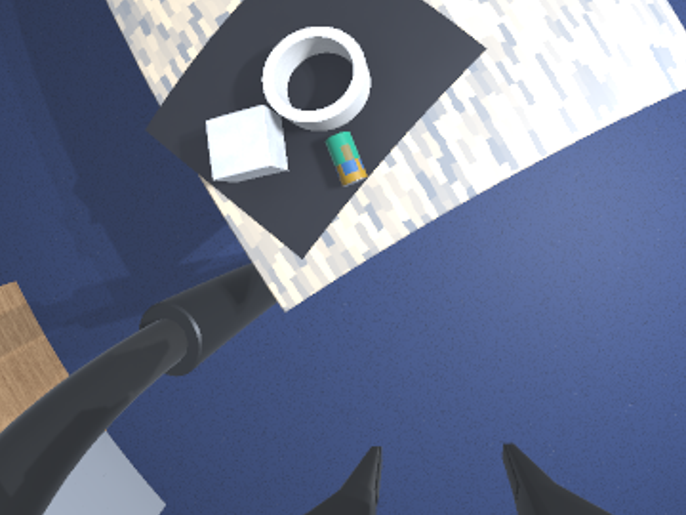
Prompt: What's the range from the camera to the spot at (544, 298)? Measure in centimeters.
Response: 110

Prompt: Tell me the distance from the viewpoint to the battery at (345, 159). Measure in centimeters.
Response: 41

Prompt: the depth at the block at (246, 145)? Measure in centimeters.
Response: 39

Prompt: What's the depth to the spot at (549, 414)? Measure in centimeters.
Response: 113

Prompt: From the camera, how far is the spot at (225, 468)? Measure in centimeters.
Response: 132

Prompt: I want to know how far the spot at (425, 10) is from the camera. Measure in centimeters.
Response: 40

